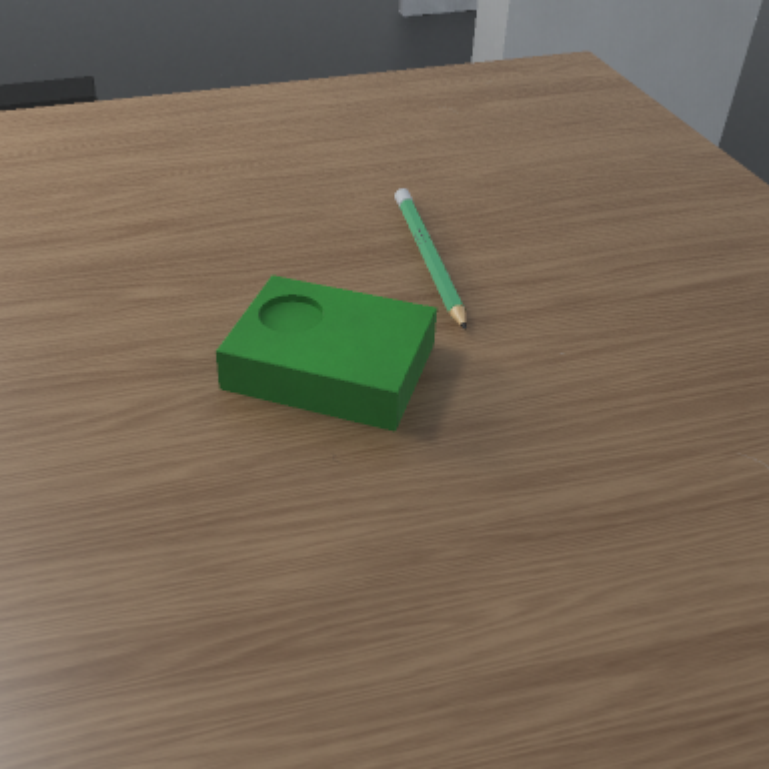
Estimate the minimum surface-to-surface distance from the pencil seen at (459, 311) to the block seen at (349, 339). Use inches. 0.6
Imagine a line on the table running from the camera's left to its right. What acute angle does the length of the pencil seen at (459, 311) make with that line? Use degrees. 78
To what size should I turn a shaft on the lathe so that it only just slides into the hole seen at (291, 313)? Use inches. 1.2
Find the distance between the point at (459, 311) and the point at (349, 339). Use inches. 2.7
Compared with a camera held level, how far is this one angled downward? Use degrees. 40
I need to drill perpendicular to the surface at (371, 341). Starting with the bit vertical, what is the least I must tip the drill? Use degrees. 0
